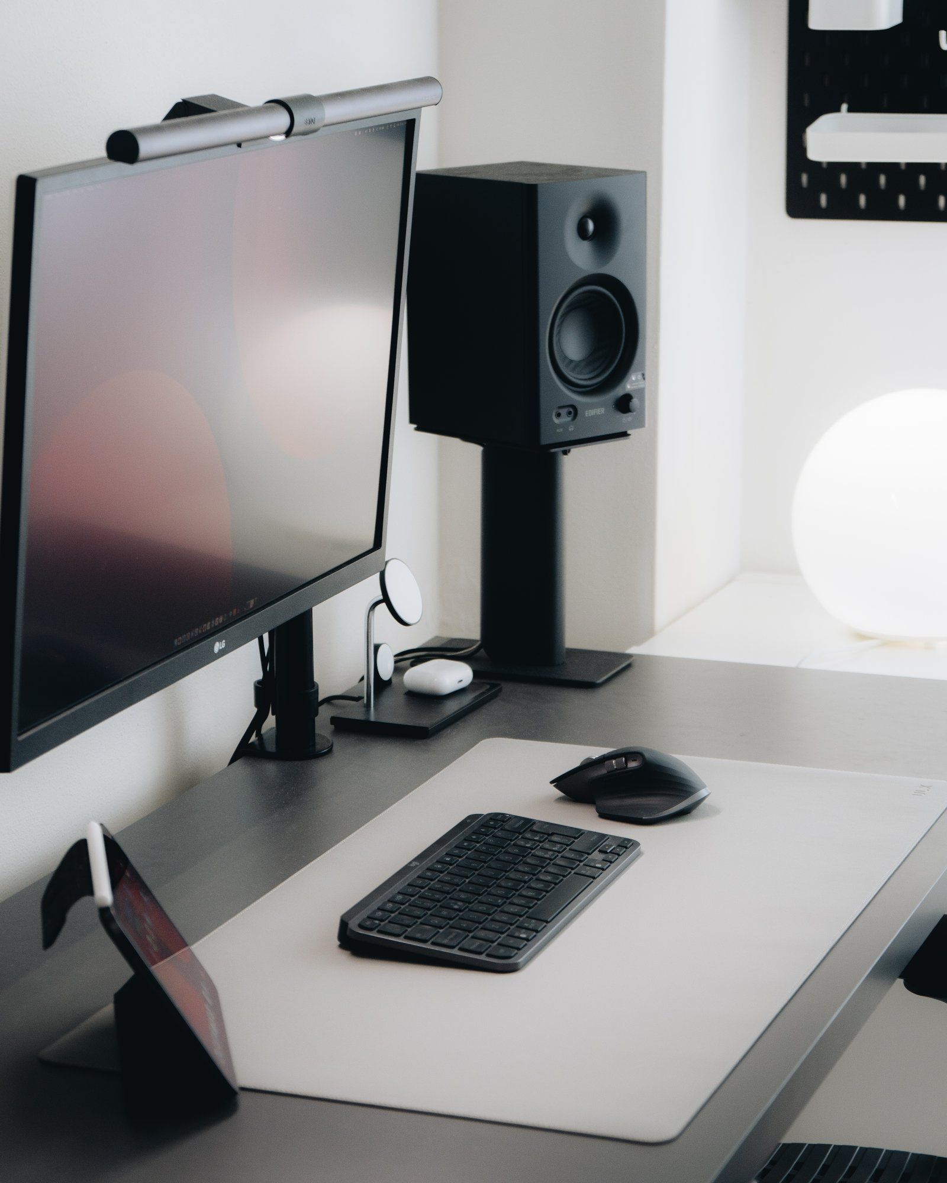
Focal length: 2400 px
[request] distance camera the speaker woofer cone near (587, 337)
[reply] 7.0 ft.
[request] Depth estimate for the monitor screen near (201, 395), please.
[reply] 5.4 ft.
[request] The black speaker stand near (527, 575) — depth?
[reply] 7.1 ft.
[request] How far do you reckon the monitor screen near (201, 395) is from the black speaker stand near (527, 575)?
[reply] 1.9 ft.
